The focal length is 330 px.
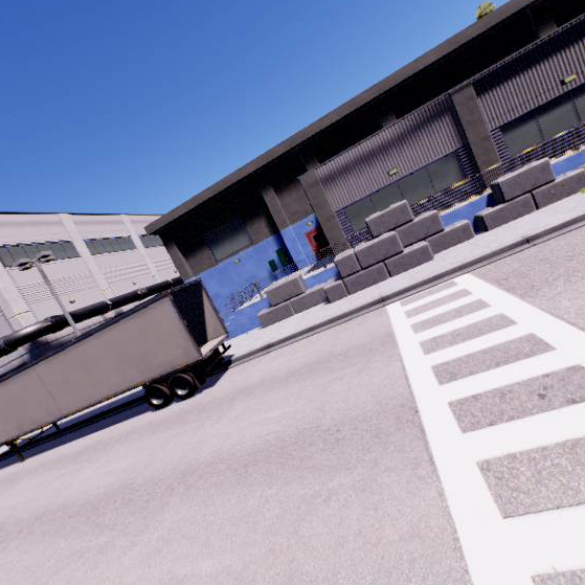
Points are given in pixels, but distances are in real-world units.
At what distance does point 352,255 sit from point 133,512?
40.6 ft

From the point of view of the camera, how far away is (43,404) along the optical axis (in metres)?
14.1

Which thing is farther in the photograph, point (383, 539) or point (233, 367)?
point (233, 367)

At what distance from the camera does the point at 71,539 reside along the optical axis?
21.6 ft

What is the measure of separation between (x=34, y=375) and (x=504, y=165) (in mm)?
23691

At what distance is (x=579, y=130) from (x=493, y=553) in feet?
64.8

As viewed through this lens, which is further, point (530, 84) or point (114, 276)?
point (114, 276)

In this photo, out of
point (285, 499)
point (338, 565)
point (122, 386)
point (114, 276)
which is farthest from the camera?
point (114, 276)

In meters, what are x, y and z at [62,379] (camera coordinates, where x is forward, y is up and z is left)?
(13.61, -3.68, 9.73)

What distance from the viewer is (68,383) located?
1359 cm

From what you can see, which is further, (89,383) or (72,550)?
(89,383)

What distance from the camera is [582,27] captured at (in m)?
15.4

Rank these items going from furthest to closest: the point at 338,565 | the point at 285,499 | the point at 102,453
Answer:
the point at 102,453, the point at 285,499, the point at 338,565

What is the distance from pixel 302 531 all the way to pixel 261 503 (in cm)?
108

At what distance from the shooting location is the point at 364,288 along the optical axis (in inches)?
617

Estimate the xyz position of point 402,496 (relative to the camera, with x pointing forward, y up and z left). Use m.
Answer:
(4.09, -2.53, -1.35)

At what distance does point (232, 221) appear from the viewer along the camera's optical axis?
28654 mm

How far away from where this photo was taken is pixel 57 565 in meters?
5.92

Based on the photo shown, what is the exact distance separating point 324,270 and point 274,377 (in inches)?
339

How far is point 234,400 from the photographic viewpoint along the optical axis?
399 inches

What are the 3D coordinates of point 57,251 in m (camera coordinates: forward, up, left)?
(27.16, 3.35, 19.54)

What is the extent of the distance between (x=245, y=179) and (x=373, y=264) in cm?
1630

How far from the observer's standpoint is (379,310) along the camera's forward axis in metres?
12.3
